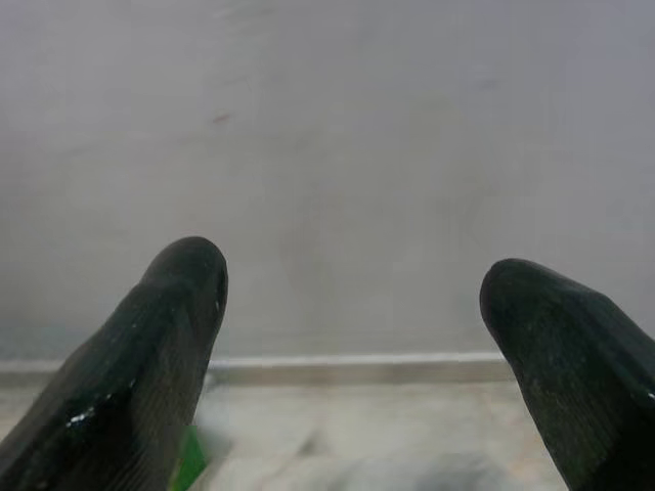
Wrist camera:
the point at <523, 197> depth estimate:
728 mm
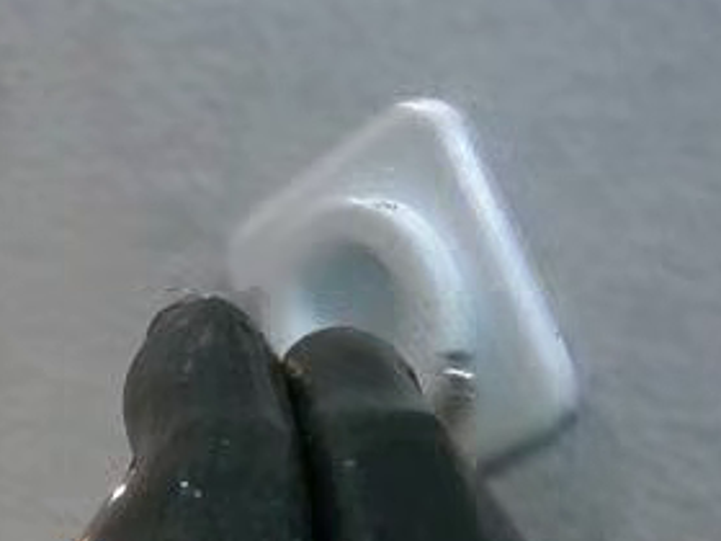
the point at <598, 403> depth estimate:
118 mm
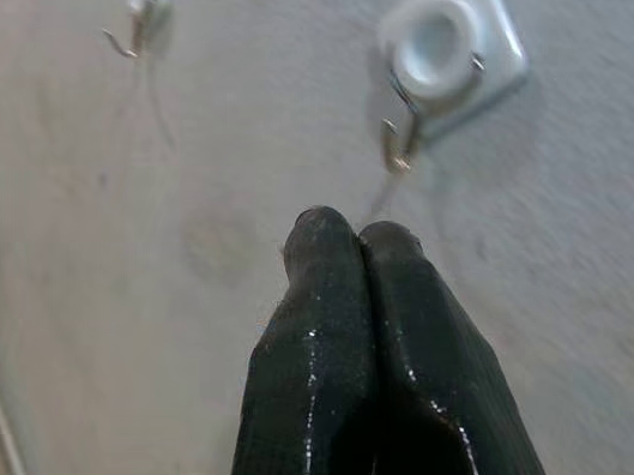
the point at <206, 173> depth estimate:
293 mm
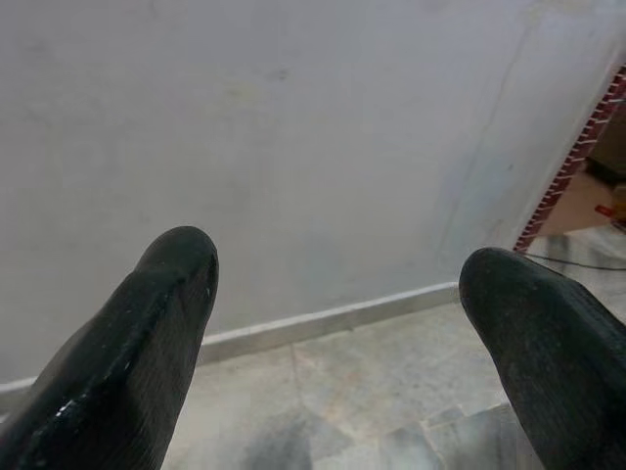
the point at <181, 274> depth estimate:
77 mm
